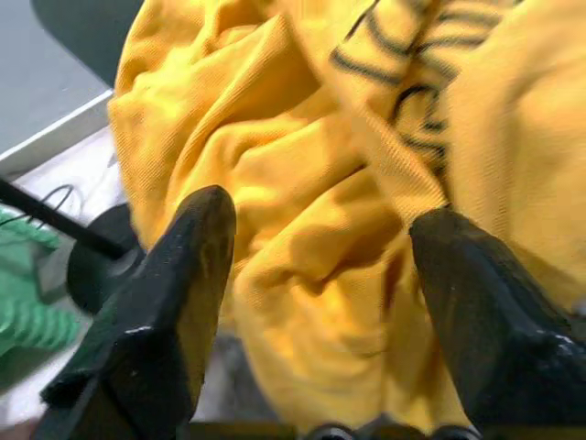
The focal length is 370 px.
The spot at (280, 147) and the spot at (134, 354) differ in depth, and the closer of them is the spot at (134, 354).
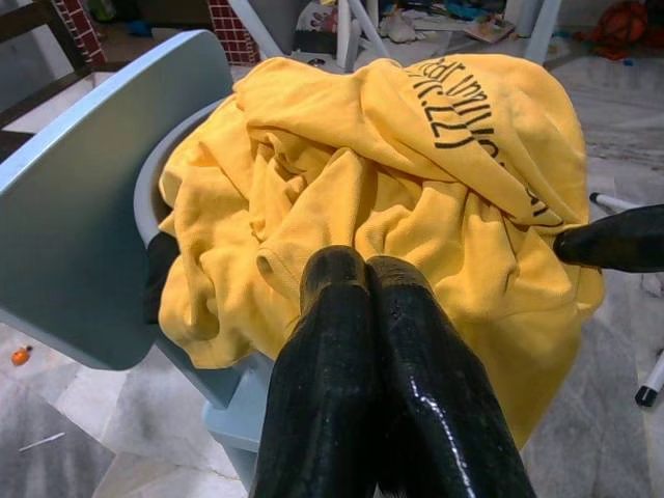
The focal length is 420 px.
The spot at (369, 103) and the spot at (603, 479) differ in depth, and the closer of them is the spot at (369, 103).
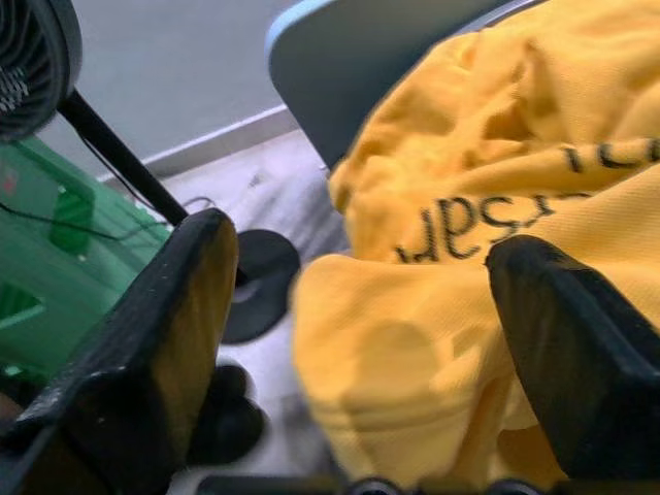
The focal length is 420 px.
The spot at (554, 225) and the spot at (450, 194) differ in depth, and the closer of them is the spot at (554, 225).
